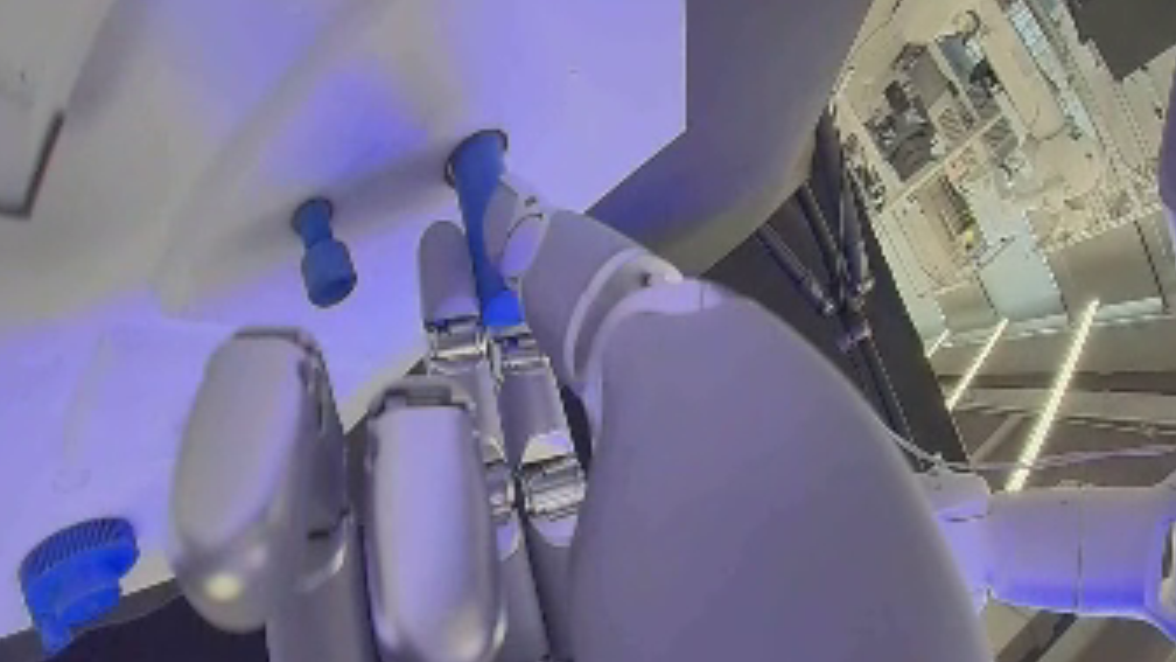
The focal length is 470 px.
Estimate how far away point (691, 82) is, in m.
0.197
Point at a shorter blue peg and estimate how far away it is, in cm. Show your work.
Position in the image: (323, 253)
Edge pixels: (310, 197), (336, 303)
Size in the image = sqrt((336 - 310)**2 + (303 - 197)**2) = 109 px
True size ~ 2.4 cm
Depth = focal length * true size / size in the image = 470 * 2.4 / 109 = 10.3 cm
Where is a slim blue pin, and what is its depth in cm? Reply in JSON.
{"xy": [474, 211], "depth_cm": 12.7}
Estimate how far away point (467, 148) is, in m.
0.126
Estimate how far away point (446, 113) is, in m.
0.116
